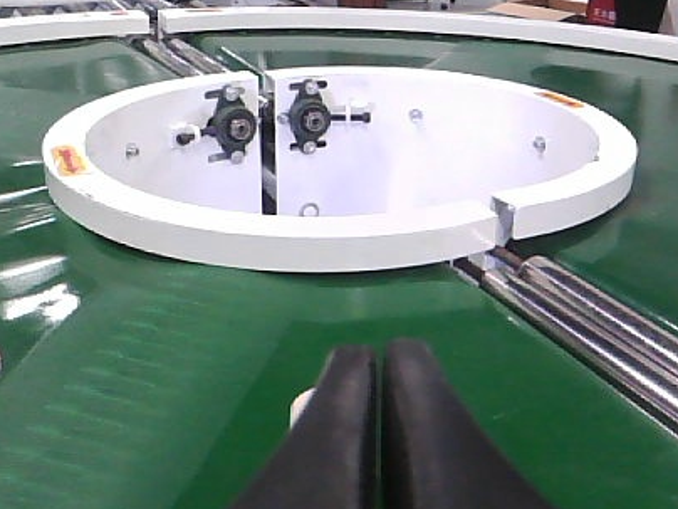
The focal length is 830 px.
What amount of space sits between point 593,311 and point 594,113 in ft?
1.41

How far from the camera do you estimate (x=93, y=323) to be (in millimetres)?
603

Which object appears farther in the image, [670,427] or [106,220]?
[106,220]

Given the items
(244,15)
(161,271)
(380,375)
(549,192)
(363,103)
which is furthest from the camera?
(244,15)

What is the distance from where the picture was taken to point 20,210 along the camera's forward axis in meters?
0.78

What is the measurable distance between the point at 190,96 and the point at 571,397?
69.8 cm

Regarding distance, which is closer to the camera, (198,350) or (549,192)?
(198,350)

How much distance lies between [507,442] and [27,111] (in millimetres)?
822

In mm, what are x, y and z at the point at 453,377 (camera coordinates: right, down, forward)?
(75, 80, 549)

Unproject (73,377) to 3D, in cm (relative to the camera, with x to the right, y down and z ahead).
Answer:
(-16.8, 7.7, 54.4)

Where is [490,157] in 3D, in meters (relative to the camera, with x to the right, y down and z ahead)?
(0.207, -0.133, 1.118)

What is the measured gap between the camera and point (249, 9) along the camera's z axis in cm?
165.0

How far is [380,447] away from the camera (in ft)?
0.34

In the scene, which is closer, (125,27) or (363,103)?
(363,103)

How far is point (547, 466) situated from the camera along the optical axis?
472mm

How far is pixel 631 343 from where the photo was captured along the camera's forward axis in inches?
23.25

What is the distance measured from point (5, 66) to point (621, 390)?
3.615ft

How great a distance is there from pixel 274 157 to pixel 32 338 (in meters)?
0.63

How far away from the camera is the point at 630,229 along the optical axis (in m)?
0.78

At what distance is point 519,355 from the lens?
57.3 cm

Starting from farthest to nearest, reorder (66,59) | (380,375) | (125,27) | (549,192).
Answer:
(125,27) → (66,59) → (549,192) → (380,375)

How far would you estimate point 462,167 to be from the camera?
45.15 inches

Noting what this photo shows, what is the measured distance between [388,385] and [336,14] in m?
1.64
